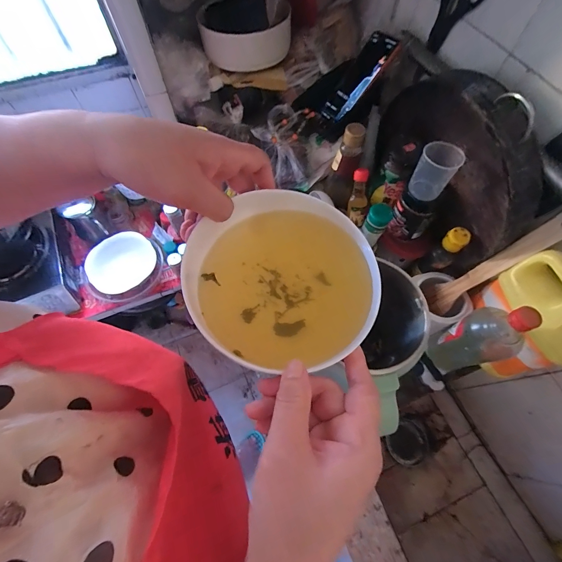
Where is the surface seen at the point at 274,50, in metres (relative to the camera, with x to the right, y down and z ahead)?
(-0.011, -0.405, 0.515)

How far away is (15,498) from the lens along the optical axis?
0.533ft

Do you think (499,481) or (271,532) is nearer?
(271,532)

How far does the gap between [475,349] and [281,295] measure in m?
0.35

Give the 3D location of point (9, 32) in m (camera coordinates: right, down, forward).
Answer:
(-0.594, -0.544, 0.644)

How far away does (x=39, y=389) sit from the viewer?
199 mm

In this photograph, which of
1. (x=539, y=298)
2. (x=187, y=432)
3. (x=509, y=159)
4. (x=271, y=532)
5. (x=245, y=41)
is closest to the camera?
(x=271, y=532)

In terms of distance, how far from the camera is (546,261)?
15.62 inches

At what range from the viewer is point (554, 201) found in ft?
1.32

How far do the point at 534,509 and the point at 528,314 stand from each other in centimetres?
55.8

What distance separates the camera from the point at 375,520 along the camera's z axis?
0.46 m

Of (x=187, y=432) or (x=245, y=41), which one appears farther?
(x=245, y=41)

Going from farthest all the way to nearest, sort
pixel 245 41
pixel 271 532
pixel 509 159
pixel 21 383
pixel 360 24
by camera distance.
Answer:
1. pixel 360 24
2. pixel 245 41
3. pixel 509 159
4. pixel 21 383
5. pixel 271 532

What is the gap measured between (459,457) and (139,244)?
1.07 m

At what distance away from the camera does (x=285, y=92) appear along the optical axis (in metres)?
0.57

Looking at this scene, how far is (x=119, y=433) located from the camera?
8.95 inches

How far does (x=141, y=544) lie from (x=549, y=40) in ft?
2.10

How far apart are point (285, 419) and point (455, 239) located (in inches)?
16.46

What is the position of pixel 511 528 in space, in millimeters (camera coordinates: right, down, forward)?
(510, 545, 649)

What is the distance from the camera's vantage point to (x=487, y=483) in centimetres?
69.7

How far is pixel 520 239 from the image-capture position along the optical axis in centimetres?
43.3

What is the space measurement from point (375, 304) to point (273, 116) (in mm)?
481

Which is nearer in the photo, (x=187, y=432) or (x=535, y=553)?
(x=187, y=432)
